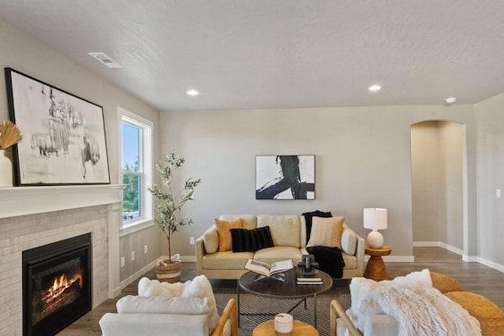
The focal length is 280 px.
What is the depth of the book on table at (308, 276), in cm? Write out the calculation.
Edges: (296, 279), (322, 279)
Real size ≈ 25.1 cm
Apparent size = 322 − 296 = 26 px
Depth = focal length × real size ÷ apparent size = 280 × 25.1 ÷ 26 = 270.3 cm
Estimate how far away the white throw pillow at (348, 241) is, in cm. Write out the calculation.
Edges: (349, 227), (346, 254)
Real size ≈ 34.5 cm
Apparent size = √((349 − 346)² + (254 − 227)²) = 27 px
Depth = focal length × real size ÷ apparent size = 280 × 34.5 ÷ 27 = 357.8 cm
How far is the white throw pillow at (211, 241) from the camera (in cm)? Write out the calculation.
Edges: (212, 225), (212, 253)
Real size ≈ 37.5 cm
Apparent size = 253 − 225 = 28 px
Depth = focal length × real size ÷ apparent size = 280 × 37.5 ÷ 28 = 375.0 cm
